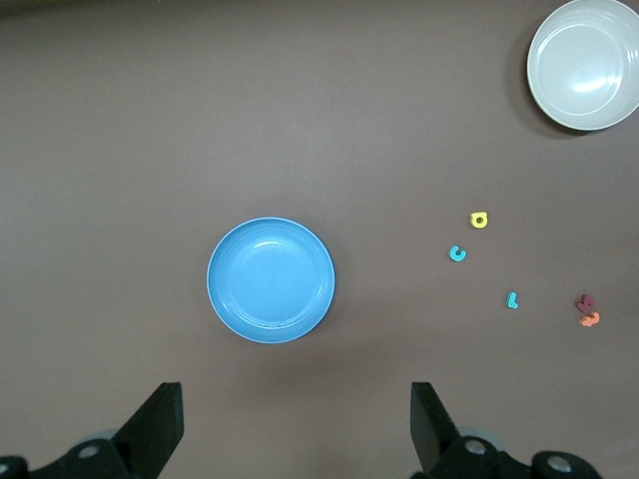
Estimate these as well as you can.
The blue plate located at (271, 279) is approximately 19.5 cm in width.
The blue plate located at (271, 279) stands 1.8 cm high.
